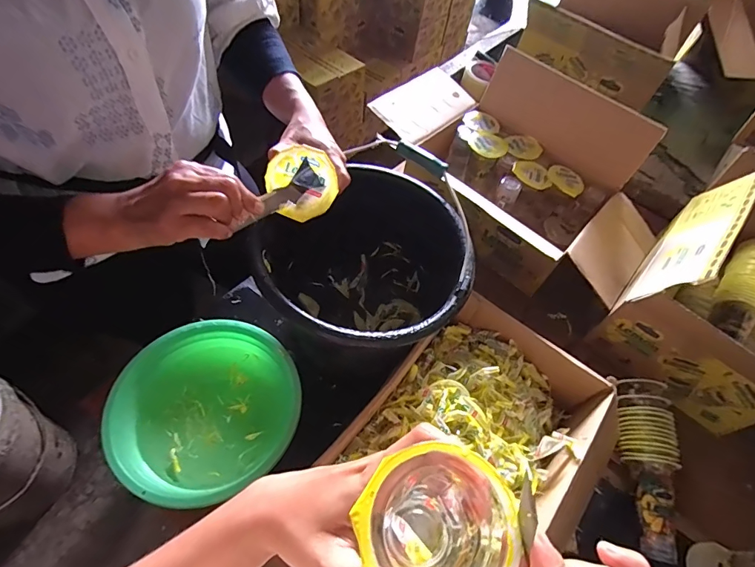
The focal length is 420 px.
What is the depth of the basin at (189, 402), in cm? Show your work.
Edge pixels: (102, 413), (300, 413)
Physical size ≈ 26.5 cm
Size in the image = 300 - 102 = 198 px
Distance from the camera = focal length · physical size / size in the image = 420 · 26.5 / 198 = 56.2 cm
